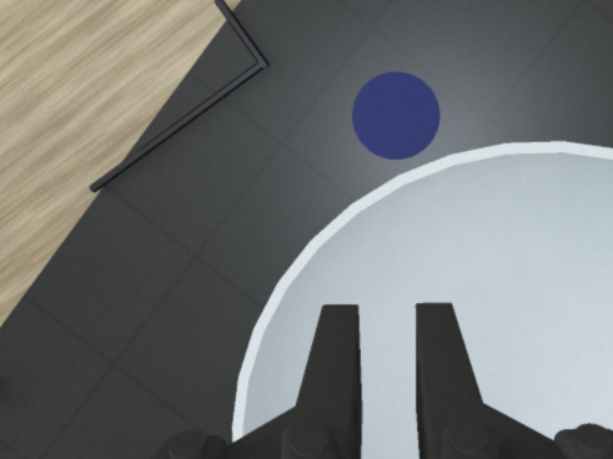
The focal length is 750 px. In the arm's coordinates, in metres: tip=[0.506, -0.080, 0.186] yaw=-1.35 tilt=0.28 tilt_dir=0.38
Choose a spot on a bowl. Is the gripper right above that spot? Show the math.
Bowl: at (572, 311)
Where the gripper would land: (402, 228)
Gap right in the picture ~ 0.063 m
Gap up in the picture ~ -0.037 m
Picture right, in the arm's axes = (cos(yaw), sin(yaw)) = (cos(-1.35), sin(-1.35)) = (0.219, -0.976)
Picture up, in the arm's axes = (-sin(yaw), cos(yaw)) = (0.976, 0.219)
Move = gap right * picture right + gap up * picture up = 0.063 * (0.219, -0.976) + (-0.037) * (0.976, 0.219) = (-0.022, -0.070) m
Target = tip + move = (0.506, -0.080) + (-0.022, -0.070) = (0.484, -0.150) m
Length of the move = sqrt((-0.022)**2 + (-0.070)**2) = 0.073 m
Lined up (within 0.02 m)? 0.073 >= 0.02, so no
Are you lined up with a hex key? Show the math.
Hex key: at (201, 107)
Where the gripper would land: (402, 228)
Gap right in the picture ~ -0.075 m
Gap up in the picture ~ 0.041 m
Picture right, in the arm's axes = (cos(yaw), sin(yaw)) = (cos(-1.35), sin(-1.35)) = (0.219, -0.976)
Picture up, in the arm's axes = (-sin(yaw), cos(yaw)) = (0.976, 0.219)
Move = gap right * picture right + gap up * picture up = -0.075 * (0.219, -0.976) + 0.041 * (0.976, 0.219) = (0.024, 0.082) m
Target = tip + move = (0.506, -0.080) + (0.024, 0.082) = (0.530, 0.002) m
Length of the move = sqrt(0.024**2 + 0.082**2) = 0.085 m
Lined up (within 0.02 m)? 0.085 >= 0.02, so no
